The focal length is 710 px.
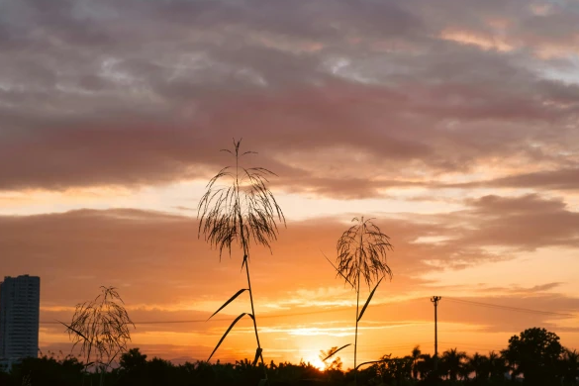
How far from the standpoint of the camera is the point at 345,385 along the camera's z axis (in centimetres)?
3119

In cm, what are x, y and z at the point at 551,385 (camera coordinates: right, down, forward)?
(1510, 1109, 4085)

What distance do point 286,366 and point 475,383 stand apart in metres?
14.0

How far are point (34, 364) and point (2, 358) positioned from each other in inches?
86.3

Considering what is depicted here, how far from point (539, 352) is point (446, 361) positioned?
22.6 metres

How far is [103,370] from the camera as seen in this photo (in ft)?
21.3

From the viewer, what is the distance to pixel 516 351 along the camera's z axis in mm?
62339

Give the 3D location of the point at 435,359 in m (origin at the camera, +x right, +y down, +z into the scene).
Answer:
(15.46, 17.61, 74.84)

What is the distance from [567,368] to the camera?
158ft

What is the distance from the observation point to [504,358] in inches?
2623

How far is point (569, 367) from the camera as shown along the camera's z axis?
48.2 m

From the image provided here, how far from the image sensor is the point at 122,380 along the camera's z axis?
30.3 metres

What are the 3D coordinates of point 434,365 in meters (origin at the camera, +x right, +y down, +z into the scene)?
(15.02, 17.96, 73.70)

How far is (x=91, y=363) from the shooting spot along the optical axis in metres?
7.83

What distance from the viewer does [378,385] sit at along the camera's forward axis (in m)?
6.41

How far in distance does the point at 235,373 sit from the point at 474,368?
168 feet
